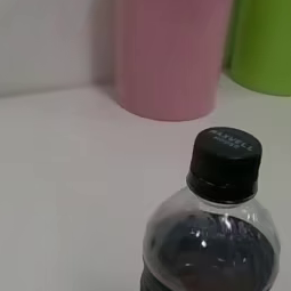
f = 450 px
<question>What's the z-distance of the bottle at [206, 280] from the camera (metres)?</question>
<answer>Looks like 0.20 metres.</answer>
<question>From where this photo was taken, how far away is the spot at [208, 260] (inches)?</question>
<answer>Depth: 8 inches.</answer>
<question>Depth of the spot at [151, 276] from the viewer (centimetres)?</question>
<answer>It's 22 centimetres away.</answer>
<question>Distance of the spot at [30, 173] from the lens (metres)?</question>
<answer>Close to 0.50 metres.</answer>
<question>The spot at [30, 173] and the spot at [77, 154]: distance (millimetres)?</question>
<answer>About 66 millimetres, straight-line.</answer>
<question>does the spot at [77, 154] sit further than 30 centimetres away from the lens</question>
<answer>yes</answer>
